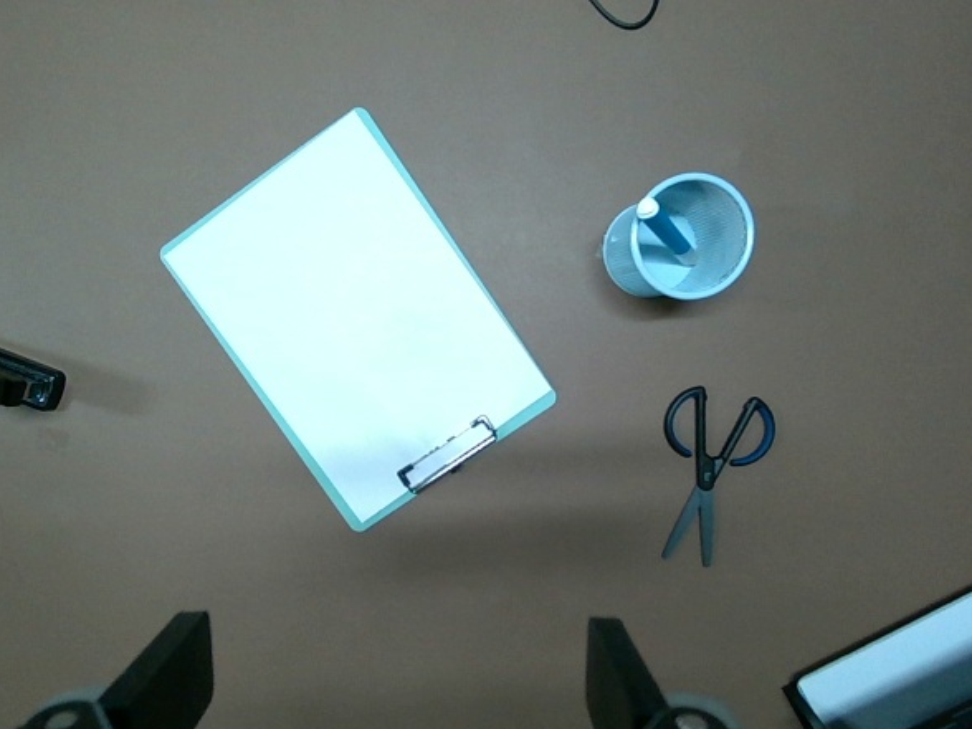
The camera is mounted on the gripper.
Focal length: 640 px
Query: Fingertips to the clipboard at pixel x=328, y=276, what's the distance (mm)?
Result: 443 mm
